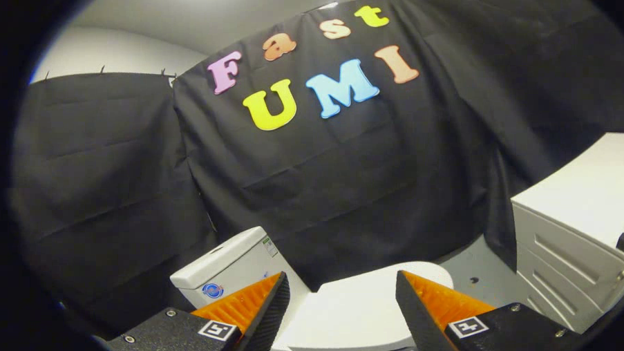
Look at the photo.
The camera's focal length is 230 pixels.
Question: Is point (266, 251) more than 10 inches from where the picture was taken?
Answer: yes

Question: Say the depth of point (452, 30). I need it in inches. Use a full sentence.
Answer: From where the picture was taken, point (452, 30) is about 30.1 inches away.

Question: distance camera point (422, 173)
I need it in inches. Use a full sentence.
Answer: The camera sees point (422, 173) at a depth of 43.6 inches.

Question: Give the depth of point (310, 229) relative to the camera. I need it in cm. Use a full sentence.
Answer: In this image, the depth of point (310, 229) is roughly 120.4 centimeters.

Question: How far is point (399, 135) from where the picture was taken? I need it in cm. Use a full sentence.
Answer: Point (399, 135) sits 113.0 centimeters from the camera.

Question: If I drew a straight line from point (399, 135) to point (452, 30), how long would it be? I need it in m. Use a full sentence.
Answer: The 3D distance between point (399, 135) and point (452, 30) comes to 0.769 meters.

